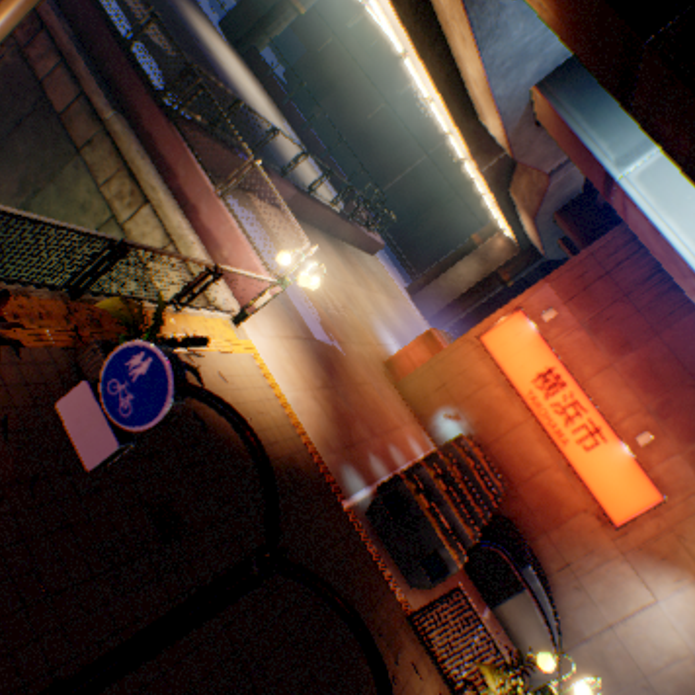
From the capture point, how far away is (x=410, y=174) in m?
46.5

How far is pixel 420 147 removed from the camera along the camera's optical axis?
4591cm

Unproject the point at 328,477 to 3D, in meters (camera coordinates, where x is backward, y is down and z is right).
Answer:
(-12.44, 2.49, -0.36)

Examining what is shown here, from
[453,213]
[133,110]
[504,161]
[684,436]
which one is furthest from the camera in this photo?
[453,213]

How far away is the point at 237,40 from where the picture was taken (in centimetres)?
3886

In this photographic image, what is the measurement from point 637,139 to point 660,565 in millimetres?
12476

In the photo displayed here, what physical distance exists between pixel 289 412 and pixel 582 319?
1050 centimetres

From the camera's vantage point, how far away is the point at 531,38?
10.3m

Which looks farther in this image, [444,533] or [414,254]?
[414,254]

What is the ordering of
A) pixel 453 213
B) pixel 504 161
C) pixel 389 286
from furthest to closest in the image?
pixel 453 213
pixel 389 286
pixel 504 161

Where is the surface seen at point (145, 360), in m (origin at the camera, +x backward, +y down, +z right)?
(-3.85, 0.06, -1.24)

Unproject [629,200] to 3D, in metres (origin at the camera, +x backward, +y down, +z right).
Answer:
(-11.54, -2.80, 5.28)

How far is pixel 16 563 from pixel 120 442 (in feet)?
9.75

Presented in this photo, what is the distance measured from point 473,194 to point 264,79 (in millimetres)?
17052

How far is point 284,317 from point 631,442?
10.7m

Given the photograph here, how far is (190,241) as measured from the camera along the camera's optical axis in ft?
45.6

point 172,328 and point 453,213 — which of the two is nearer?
point 172,328

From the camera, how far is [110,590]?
6.64 metres

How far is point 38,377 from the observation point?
7.55 metres

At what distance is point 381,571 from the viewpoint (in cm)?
1192

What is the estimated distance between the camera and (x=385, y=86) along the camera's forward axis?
1848 inches

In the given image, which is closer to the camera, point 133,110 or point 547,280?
point 133,110

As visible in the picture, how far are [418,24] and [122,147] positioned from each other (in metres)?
7.80
